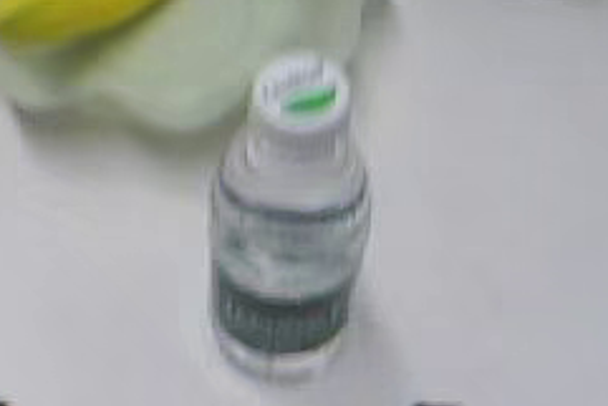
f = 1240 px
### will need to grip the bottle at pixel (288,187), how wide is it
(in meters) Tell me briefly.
To grasp the bottle at pixel (288,187), the gripper must open about 0.055 m.

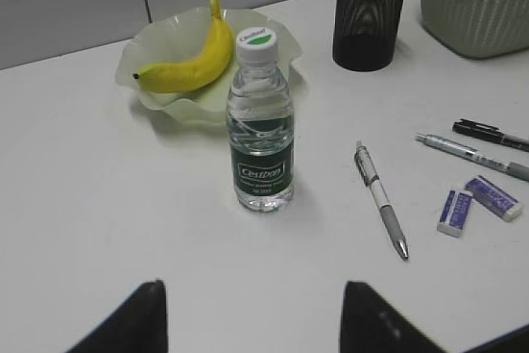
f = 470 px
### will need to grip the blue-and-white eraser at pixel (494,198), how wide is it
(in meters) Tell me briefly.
To grasp the blue-and-white eraser at pixel (494,198), the gripper must open about 0.022 m.

